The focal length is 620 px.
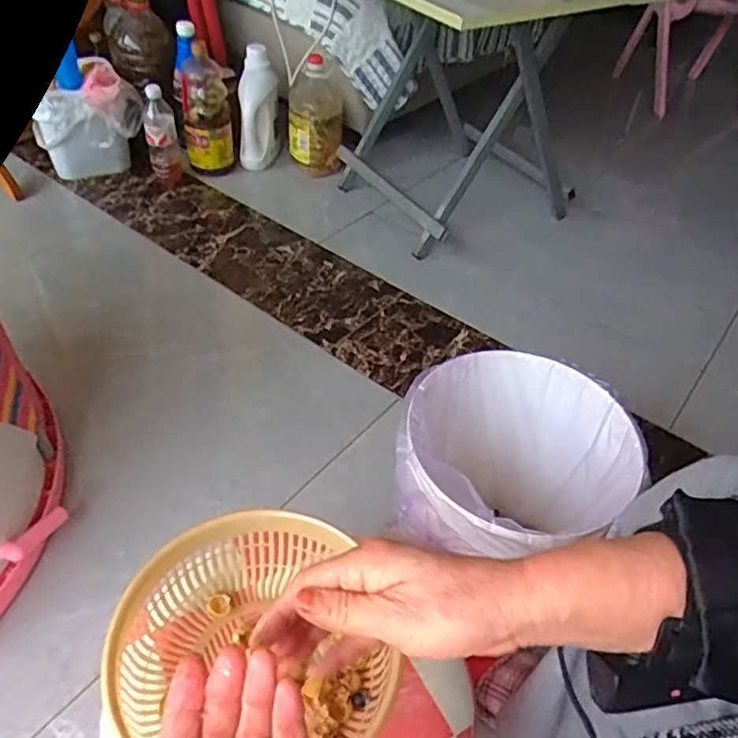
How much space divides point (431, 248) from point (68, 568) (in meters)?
0.87

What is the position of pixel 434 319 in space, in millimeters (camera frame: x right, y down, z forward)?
(127, -95, 1195)

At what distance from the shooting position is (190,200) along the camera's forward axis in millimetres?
1420

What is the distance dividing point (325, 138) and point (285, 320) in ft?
1.81

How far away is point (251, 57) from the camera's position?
140.0cm

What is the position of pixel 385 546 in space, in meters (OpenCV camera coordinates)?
(0.009, 0.096, 0.335)

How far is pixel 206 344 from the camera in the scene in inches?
42.86

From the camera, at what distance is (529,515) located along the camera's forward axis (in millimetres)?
818

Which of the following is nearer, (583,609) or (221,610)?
(583,609)

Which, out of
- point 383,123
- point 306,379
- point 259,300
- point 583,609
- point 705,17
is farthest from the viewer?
point 705,17

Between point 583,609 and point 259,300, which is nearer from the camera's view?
point 583,609

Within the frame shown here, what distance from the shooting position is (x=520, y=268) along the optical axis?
1.40 meters

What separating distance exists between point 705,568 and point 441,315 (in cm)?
91.3

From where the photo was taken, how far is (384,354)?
1.12 m

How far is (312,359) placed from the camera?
1.09 metres

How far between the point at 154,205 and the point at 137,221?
6.8 cm

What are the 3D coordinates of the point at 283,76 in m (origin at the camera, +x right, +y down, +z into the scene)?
(-0.213, -0.728, 1.534)

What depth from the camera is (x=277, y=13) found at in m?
1.46

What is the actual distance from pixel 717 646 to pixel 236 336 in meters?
0.93

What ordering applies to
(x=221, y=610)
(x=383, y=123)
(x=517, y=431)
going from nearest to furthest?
1. (x=221, y=610)
2. (x=517, y=431)
3. (x=383, y=123)

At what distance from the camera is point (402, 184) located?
1638 millimetres

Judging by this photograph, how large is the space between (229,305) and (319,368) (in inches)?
9.03

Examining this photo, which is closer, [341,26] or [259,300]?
[259,300]
